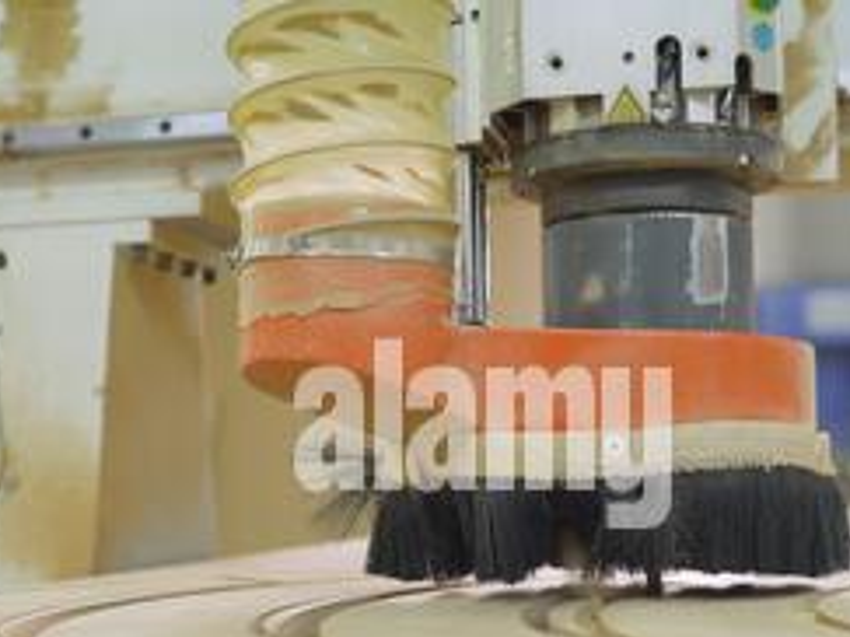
The spot at pixel 554,537 and the orange dust shroud located at 431,337 are 138 mm apart.
Between the orange dust shroud located at 431,337 and the spot at pixel 106,365, the greater distance from the camera belongs to the spot at pixel 106,365.
The spot at pixel 554,537 appears at a camera distance of 1103 mm.
The spot at pixel 620,505 sits 1070 mm from the camera.
From the look of it, the spot at pixel 529,547 is 1093 mm from the camera.
